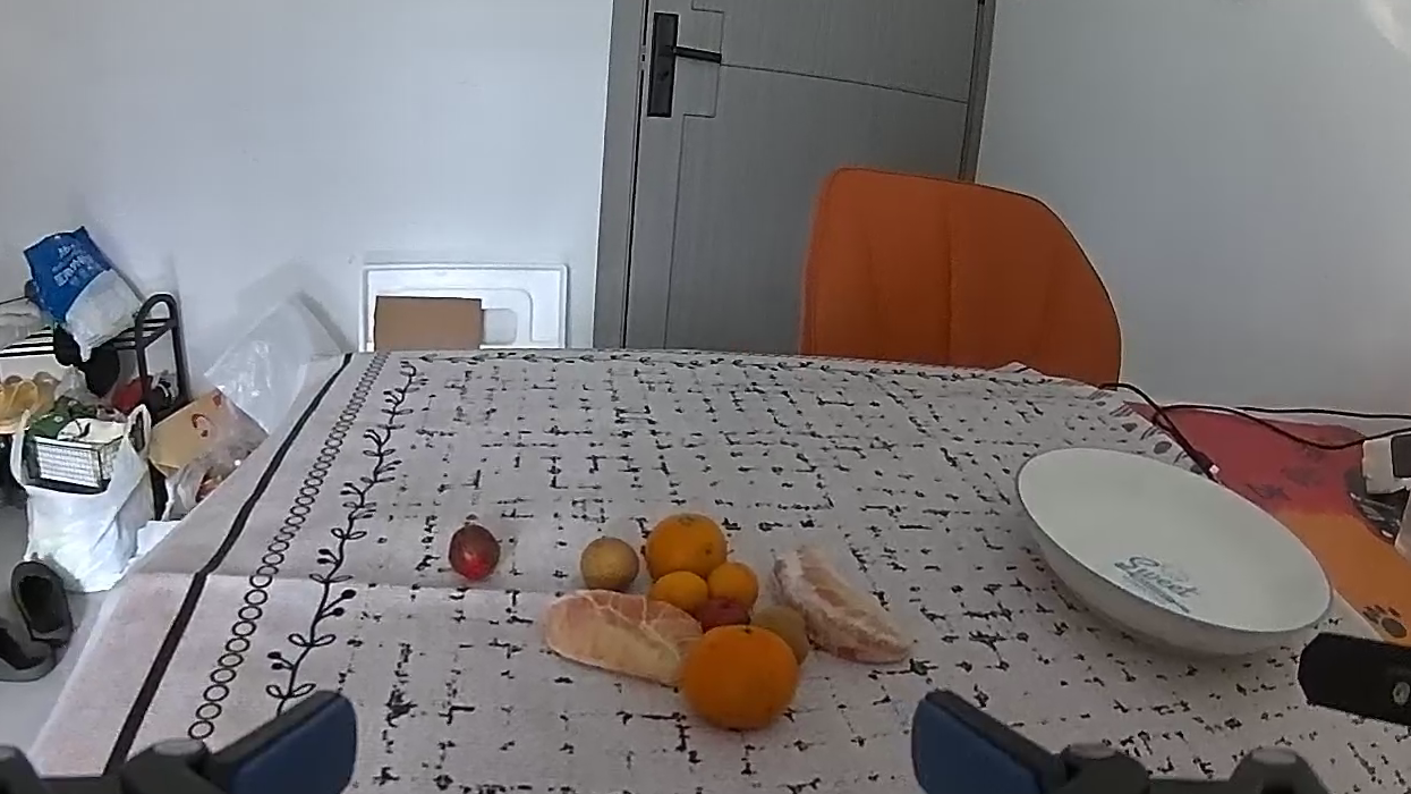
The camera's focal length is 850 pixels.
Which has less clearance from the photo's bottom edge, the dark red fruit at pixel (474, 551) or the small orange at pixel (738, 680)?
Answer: The small orange.
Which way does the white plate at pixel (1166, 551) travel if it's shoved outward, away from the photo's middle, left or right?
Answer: Right.
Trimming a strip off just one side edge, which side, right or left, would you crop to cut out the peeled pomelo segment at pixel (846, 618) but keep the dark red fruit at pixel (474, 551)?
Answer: Right.
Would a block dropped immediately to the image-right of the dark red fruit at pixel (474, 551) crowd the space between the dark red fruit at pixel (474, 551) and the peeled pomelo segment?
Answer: Yes.
